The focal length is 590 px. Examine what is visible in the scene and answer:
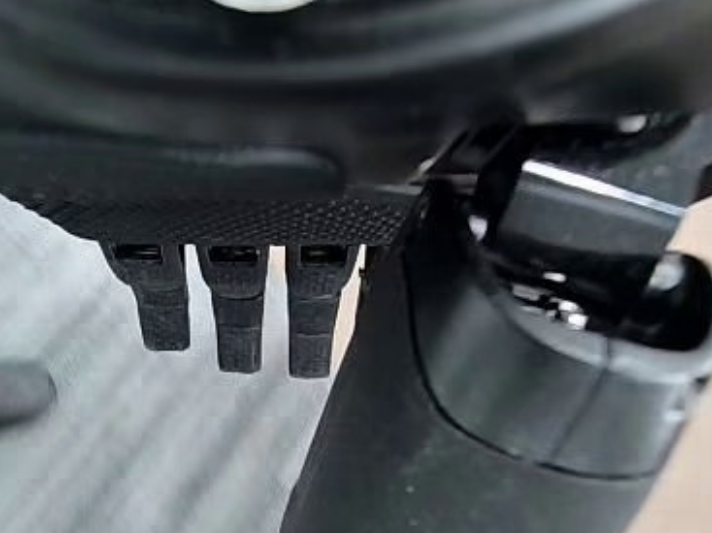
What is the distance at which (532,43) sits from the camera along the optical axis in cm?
5.0

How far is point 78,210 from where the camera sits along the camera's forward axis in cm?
8.9

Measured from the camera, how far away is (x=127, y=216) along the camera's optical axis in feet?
0.30

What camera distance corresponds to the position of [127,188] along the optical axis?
0.06 m

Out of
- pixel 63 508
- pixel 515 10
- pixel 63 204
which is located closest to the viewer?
pixel 515 10

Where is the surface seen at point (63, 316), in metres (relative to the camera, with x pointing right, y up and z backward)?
(-0.298, -0.050, -0.571)

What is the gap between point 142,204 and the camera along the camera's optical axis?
8.9cm

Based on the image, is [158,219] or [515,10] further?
[158,219]

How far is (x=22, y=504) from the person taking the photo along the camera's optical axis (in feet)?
1.67

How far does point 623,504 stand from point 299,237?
6.3cm

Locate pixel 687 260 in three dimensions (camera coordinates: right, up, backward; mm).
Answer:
(34, 0, -65)

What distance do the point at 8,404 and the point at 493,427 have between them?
0.59 m

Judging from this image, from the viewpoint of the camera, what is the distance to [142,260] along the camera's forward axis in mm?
134

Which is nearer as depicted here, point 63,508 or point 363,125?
point 363,125

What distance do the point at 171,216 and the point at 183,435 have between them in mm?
567

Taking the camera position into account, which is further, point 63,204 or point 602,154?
point 63,204

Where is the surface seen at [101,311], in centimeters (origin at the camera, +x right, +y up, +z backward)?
(-26.6, -4.6, -59.4)

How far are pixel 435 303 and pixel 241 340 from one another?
13.6 centimetres

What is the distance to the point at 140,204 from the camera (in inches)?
3.52

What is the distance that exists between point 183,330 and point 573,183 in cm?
14.6

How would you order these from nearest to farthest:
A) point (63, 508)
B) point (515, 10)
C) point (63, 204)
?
point (515, 10)
point (63, 204)
point (63, 508)

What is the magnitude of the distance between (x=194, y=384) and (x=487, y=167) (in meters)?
0.61

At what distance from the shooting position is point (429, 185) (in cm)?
6.6
